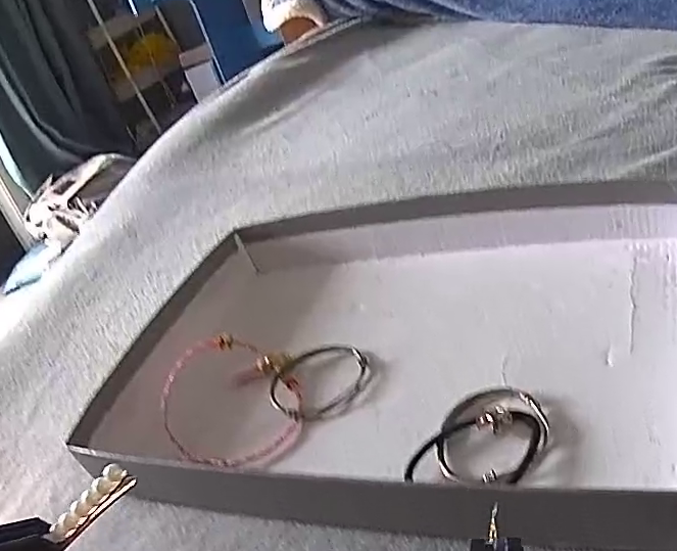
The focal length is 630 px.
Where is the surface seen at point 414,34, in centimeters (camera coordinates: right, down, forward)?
(10.0, -38.4, 94.2)

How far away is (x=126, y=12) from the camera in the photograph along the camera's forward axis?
2.102 metres

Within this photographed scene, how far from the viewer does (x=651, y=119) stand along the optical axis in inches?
17.34

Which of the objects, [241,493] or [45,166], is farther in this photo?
[45,166]

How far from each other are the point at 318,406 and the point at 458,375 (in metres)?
0.069

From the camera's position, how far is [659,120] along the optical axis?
0.436m

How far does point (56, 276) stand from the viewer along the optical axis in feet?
1.904

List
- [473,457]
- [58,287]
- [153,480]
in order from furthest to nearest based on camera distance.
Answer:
[58,287] → [153,480] → [473,457]

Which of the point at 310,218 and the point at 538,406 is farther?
the point at 310,218

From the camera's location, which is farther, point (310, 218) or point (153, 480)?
point (310, 218)

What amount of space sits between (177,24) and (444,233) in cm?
212.9

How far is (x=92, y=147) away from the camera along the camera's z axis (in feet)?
6.452

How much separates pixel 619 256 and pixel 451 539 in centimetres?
17.6

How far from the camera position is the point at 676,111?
439mm

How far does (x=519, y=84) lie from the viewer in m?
0.591

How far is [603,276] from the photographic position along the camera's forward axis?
0.959 feet

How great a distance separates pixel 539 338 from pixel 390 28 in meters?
0.836

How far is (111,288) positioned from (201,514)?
298 mm

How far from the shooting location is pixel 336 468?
0.257 m

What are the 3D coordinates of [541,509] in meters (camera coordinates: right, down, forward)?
(0.061, 0.071, 0.174)

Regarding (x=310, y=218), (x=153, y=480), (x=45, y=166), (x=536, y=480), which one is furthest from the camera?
(x=45, y=166)

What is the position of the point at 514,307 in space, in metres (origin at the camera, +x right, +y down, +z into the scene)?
(0.085, 0.015, 0.299)

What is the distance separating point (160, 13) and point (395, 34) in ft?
5.174
